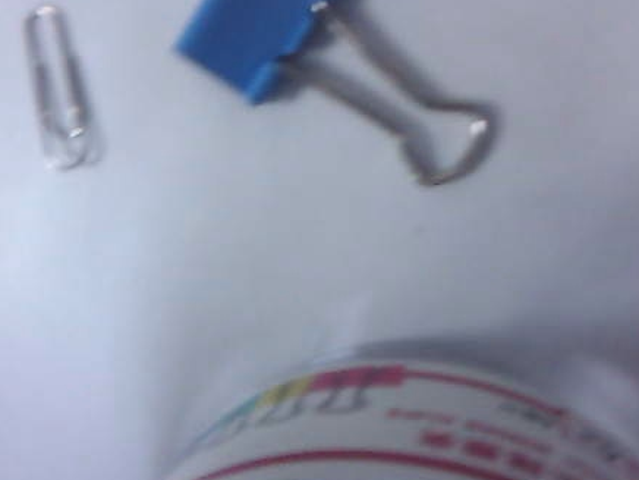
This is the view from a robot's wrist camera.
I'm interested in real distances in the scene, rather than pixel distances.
the point at 403,165 / the point at 562,455 distance - 5cm
the point at 170,407 distance to camera - 12cm
distance from camera to the point at 248,121 - 11cm
closer one (the point at 562,455, the point at 182,397) - The point at 562,455
the point at 60,2 z distance from camera - 12cm
